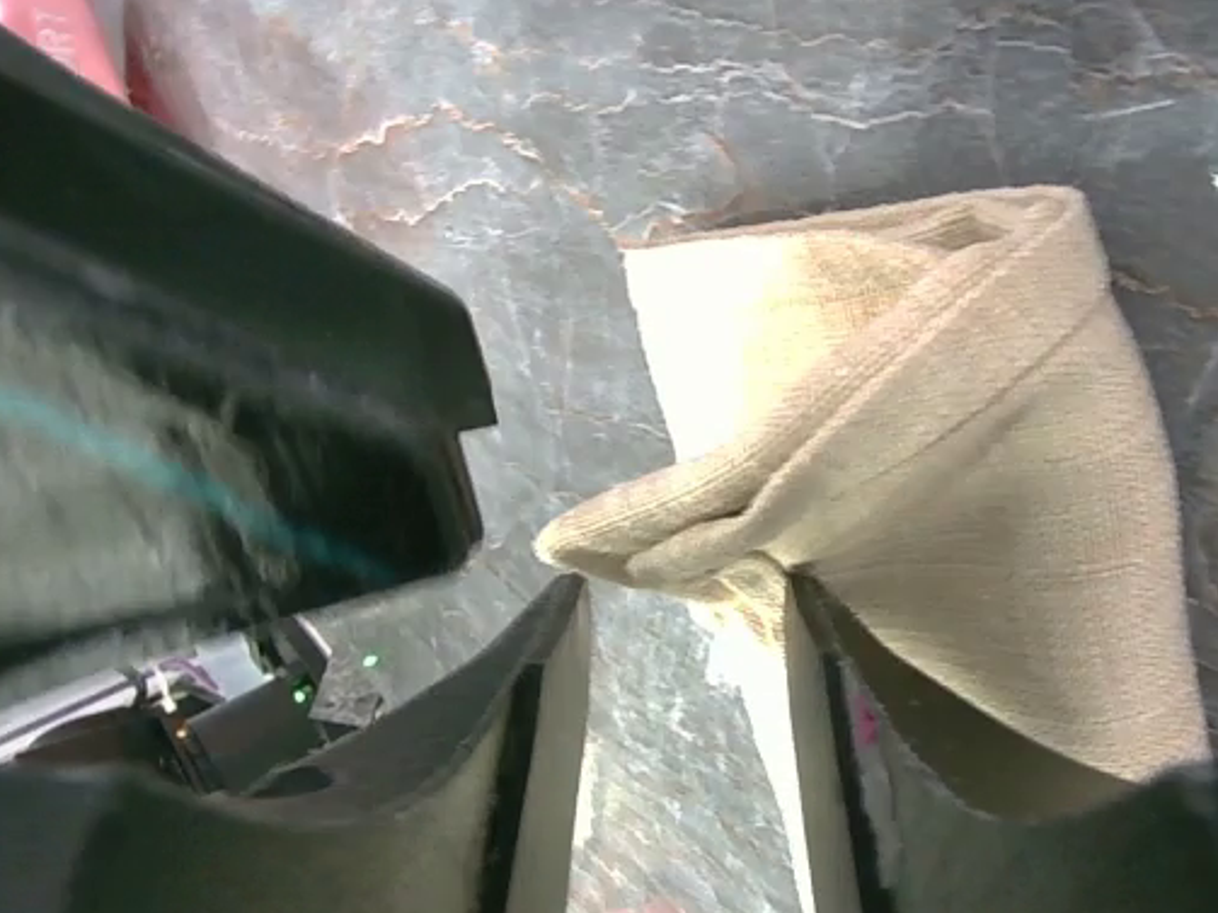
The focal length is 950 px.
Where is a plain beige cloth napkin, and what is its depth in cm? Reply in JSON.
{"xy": [906, 391], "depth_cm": 10.7}
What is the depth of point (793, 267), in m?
0.125
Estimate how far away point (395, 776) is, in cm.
7.6
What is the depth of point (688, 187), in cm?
16.8
